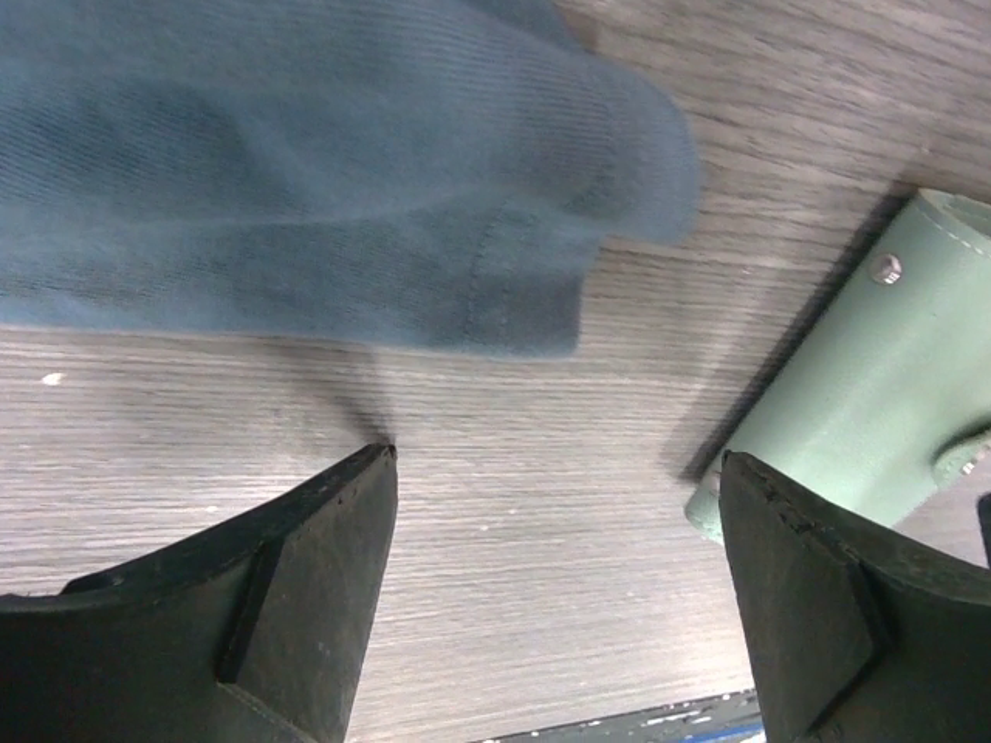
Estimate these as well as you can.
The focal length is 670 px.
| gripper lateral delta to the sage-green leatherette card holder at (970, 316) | 8 cm to the right |
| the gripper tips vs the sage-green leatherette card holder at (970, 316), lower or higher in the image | lower |
